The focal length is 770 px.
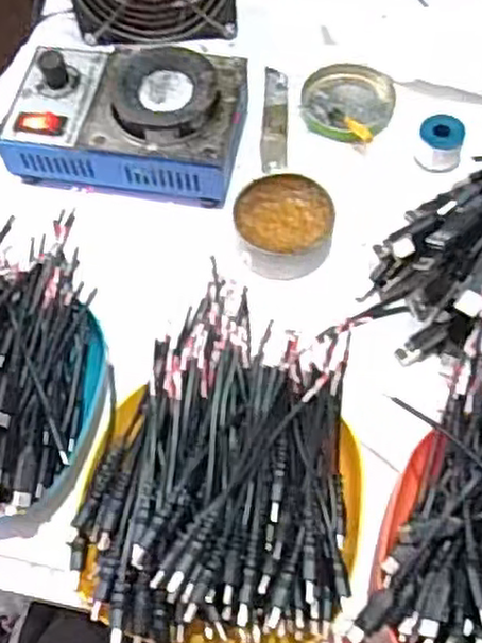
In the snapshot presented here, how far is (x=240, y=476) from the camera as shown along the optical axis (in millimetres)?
361

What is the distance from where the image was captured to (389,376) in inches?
17.58

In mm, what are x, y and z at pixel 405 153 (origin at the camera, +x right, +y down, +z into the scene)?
(111, -114, 525)

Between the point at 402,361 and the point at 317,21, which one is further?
the point at 317,21

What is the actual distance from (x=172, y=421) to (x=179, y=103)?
21.8 centimetres

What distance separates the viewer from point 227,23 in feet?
1.90

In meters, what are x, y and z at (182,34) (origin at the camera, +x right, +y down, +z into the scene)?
(-0.044, -0.216, 0.582)

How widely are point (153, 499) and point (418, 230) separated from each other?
0.719 feet

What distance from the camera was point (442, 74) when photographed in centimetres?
54.3

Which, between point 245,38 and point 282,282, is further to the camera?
point 245,38

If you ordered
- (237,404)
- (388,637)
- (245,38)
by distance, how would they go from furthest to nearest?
(245,38) → (237,404) → (388,637)

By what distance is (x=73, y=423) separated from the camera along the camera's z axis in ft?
1.38

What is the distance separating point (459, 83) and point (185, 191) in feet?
0.69

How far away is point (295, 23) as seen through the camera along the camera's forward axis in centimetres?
59.1

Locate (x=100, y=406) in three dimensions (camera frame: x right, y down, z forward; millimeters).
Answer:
(-78, 48, 426)

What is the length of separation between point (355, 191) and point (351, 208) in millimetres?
14

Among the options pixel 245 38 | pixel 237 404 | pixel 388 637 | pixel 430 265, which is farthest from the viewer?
pixel 245 38

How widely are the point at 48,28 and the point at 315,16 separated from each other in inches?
8.14

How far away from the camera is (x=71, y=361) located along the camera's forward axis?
429 mm

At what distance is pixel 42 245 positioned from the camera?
0.44m

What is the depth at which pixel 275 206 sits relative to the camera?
1.615ft

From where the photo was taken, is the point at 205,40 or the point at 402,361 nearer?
the point at 402,361
